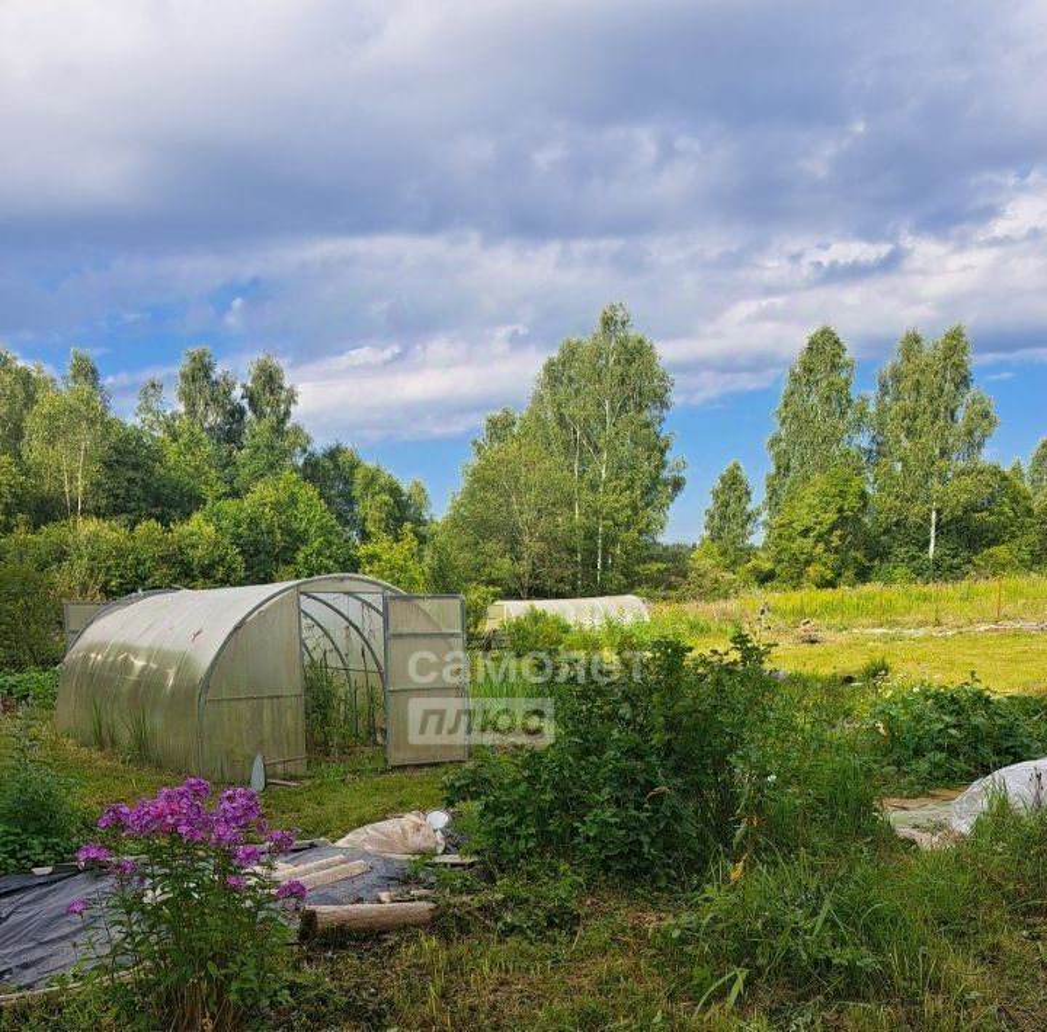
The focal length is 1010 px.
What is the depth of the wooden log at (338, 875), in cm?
526.6
